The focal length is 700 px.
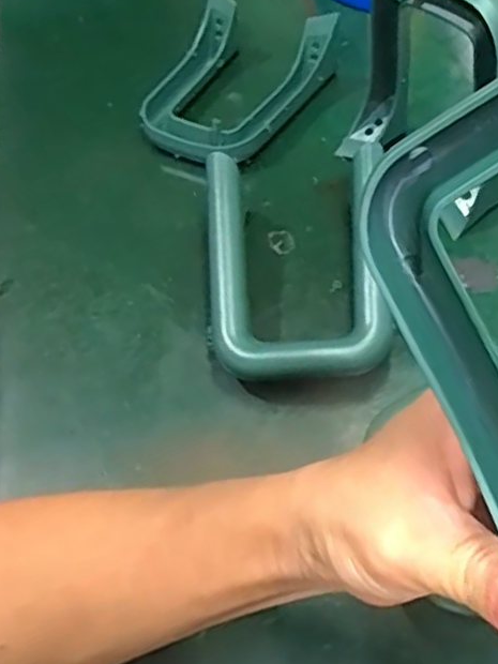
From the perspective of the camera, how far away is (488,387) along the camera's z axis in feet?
0.773

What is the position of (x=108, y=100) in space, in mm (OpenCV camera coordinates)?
(-125, -209, 614)

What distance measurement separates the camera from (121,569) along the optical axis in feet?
0.985

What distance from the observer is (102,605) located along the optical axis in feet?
0.991

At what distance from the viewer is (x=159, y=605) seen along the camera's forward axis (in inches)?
11.85

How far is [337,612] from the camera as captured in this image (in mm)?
363

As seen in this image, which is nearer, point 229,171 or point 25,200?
point 229,171

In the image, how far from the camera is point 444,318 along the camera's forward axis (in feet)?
0.775

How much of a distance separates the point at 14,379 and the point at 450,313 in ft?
1.037

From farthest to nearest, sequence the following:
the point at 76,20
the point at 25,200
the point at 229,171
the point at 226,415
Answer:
the point at 76,20, the point at 25,200, the point at 229,171, the point at 226,415

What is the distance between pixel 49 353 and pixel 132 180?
16.7 centimetres

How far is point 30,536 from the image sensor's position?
311 millimetres

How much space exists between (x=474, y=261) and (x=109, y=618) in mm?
307

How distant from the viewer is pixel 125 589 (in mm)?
300

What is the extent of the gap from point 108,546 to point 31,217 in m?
0.322

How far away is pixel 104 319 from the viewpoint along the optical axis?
47.9 cm

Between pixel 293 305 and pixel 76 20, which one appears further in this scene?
pixel 76 20

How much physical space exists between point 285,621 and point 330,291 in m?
0.199

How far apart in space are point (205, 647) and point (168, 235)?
0.273 meters

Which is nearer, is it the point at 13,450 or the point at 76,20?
the point at 13,450

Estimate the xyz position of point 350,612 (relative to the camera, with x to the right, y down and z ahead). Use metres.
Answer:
(0.051, 0.134, 0.363)

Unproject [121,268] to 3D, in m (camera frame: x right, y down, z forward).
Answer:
(-0.089, -0.048, 0.503)

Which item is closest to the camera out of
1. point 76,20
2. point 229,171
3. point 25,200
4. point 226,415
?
point 226,415
